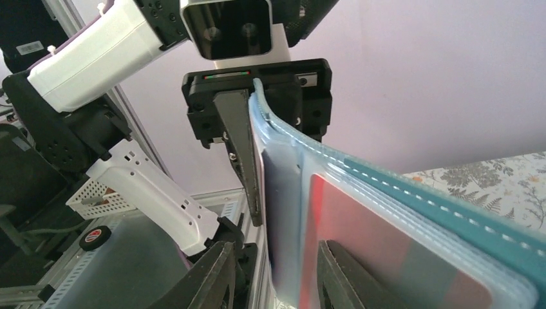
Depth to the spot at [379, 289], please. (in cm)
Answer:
6.0 centimetres
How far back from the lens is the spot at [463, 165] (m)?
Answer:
0.629 metres
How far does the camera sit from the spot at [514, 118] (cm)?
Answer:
60.3 centimetres
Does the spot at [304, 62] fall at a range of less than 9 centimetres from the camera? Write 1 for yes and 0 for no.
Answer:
0
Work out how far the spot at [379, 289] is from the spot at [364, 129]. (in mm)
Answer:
626 millimetres
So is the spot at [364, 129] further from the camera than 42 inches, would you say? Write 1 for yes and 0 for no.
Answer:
0
